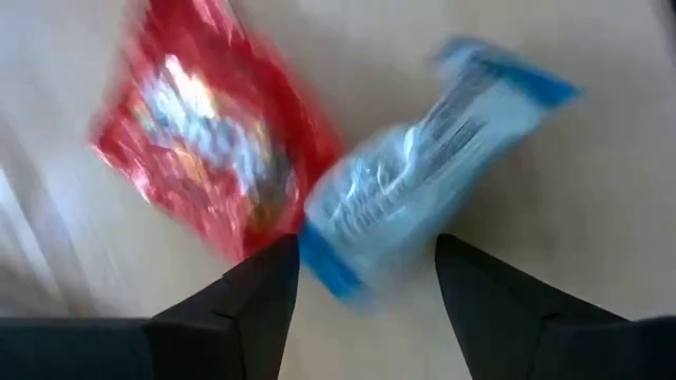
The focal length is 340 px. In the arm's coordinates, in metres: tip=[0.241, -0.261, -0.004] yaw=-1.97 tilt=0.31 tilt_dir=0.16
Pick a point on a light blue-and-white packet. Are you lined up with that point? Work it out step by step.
Light blue-and-white packet: at (423, 179)
Going straight down, the gripper lands at: (371, 252)
Gap right in the picture: about 0.014 m
Gap up in the picture: about 0.024 m
Picture right, in the arm's axes = (cos(yaw), sin(yaw)) = (cos(-1.97), sin(-1.97)) = (-0.389, -0.921)
Picture up, in the arm's axes = (-sin(yaw), cos(yaw)) = (0.921, -0.389)
Move = gap right * picture right + gap up * picture up = 0.014 * (-0.389, -0.921) + 0.024 * (0.921, -0.389) = (0.017, -0.022) m
Target = tip + move = (0.241, -0.261) + (0.017, -0.022) = (0.258, -0.283) m
Length of the move = sqrt(0.017^2 + (-0.022)^2) = 0.028 m
Lined up (within 0.02 m)? 0.028 >= 0.02, so no
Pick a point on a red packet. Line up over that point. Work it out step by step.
Red packet: at (202, 158)
Going straight down, the gripper lands at: (371, 252)
Gap right in the picture: about -0.056 m
Gap up in the picture: about 0.030 m
Picture right, in the arm's axes = (cos(yaw), sin(yaw)) = (cos(-1.97), sin(-1.97)) = (-0.389, -0.921)
Picture up, in the arm's axes = (-sin(yaw), cos(yaw)) = (0.921, -0.389)
Move = gap right * picture right + gap up * picture up = -0.056 * (-0.389, -0.921) + 0.030 * (0.921, -0.389) = (0.049, 0.040) m
Target = tip + move = (0.241, -0.261) + (0.049, 0.040) = (0.290, -0.221) m
Length of the move = sqrt(0.049^2 + 0.040^2) = 0.063 m
Lined up to begin with (within 0.02 m)? 0.063 >= 0.02, so no
